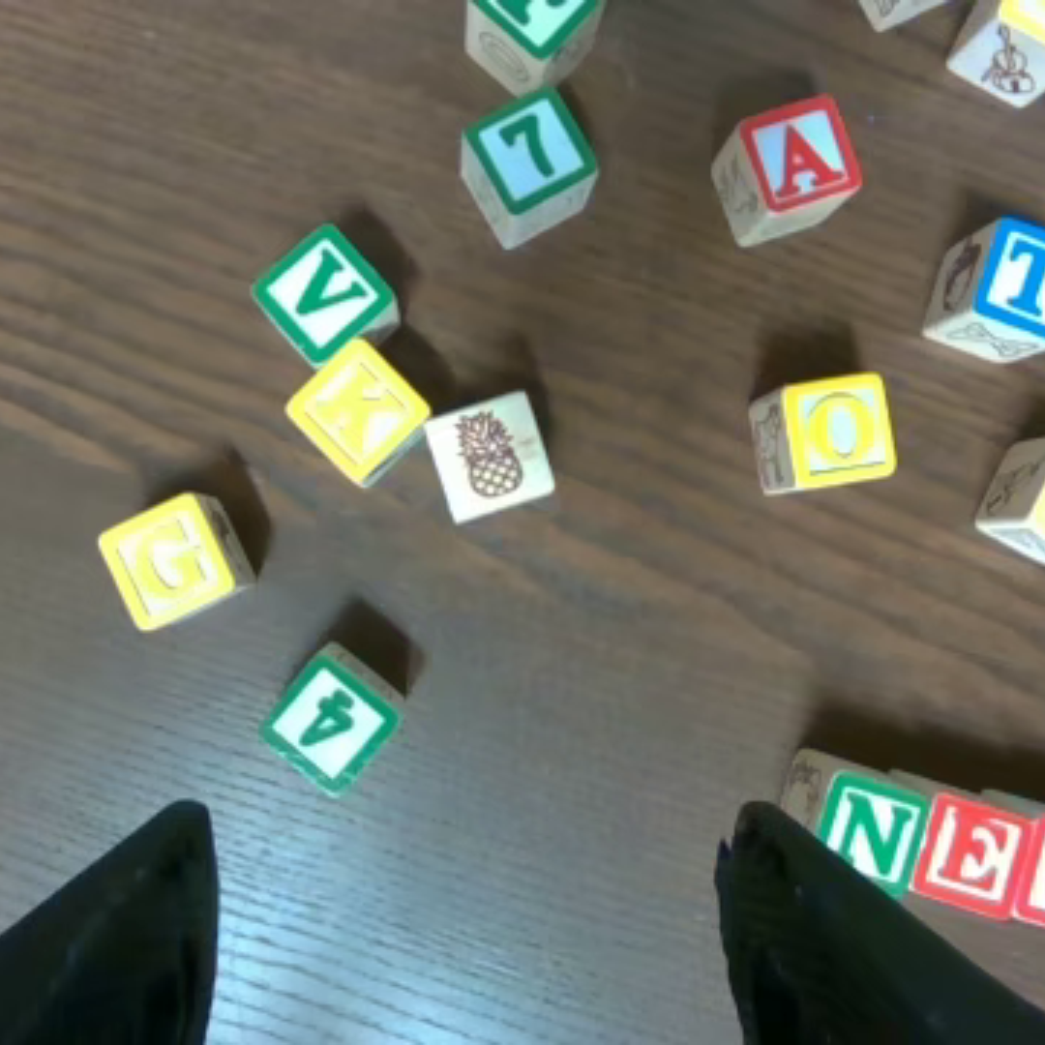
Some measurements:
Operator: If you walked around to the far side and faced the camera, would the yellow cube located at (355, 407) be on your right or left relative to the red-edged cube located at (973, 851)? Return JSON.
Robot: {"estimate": "right"}
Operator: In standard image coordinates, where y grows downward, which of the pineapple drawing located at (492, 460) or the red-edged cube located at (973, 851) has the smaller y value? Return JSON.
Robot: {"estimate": "the pineapple drawing"}
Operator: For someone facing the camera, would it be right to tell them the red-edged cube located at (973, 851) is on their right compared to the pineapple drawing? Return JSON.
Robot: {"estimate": "no"}
